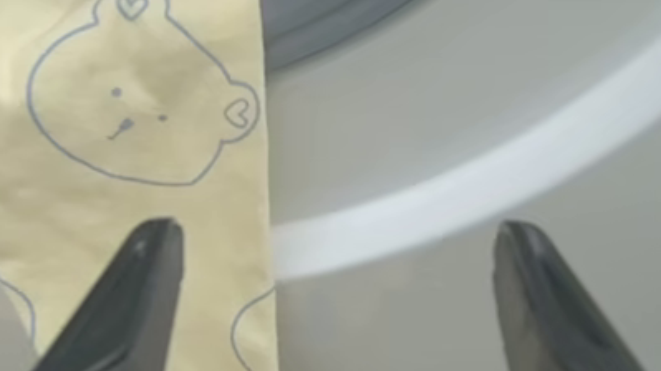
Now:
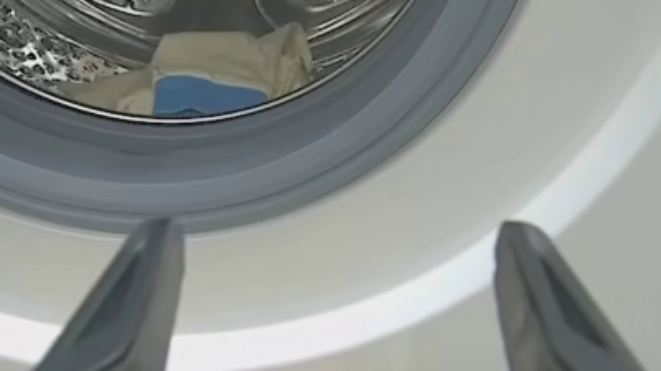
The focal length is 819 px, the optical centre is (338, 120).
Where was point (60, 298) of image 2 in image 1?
out of view
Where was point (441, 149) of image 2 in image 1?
out of view
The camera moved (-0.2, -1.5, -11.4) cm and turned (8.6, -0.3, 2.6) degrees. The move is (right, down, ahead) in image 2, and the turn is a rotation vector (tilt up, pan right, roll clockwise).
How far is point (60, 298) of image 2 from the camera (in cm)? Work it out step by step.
In image 1: out of view, so can't triangulate
Depth: about 38.4 cm
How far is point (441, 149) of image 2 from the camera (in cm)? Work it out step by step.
In image 1: out of view, so can't triangulate
Depth: about 35.9 cm
